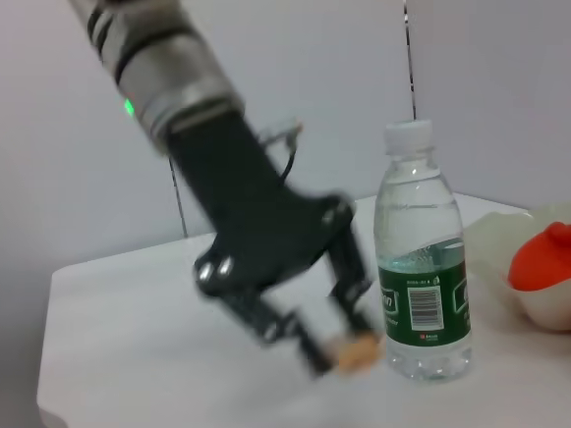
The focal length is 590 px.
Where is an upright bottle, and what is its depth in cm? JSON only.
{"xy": [423, 257], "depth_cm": 39.3}
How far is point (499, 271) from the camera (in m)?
0.515
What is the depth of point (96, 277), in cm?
76.9
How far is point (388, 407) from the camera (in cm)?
39.3
